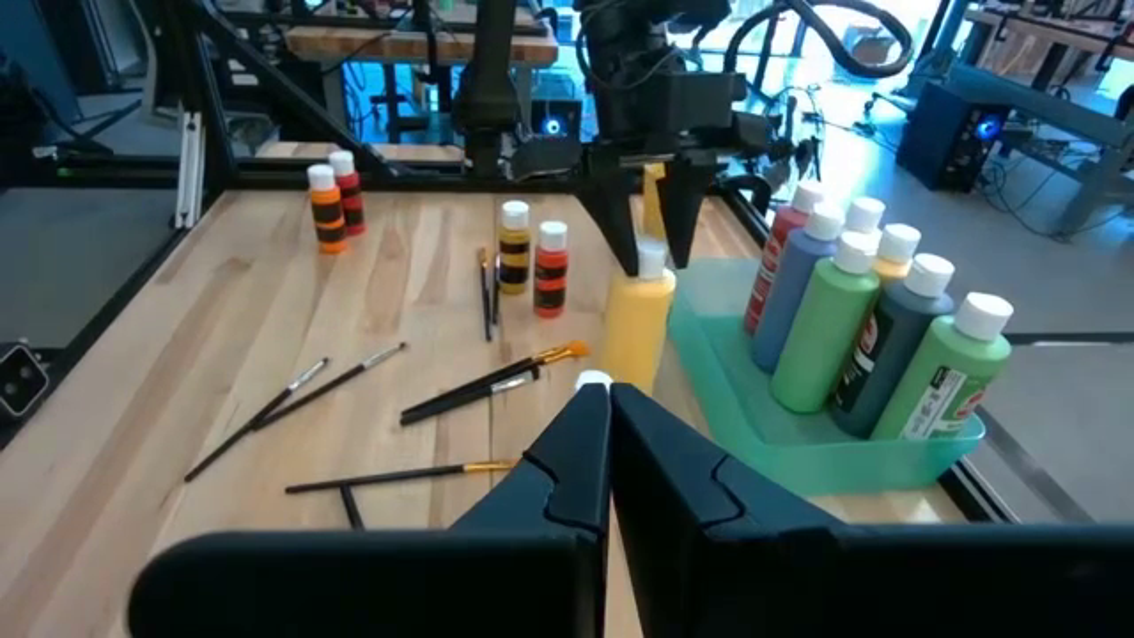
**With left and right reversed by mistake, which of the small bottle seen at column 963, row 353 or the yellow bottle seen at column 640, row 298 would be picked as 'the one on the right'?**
the yellow bottle

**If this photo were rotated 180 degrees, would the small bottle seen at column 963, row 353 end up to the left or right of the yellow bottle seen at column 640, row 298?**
left

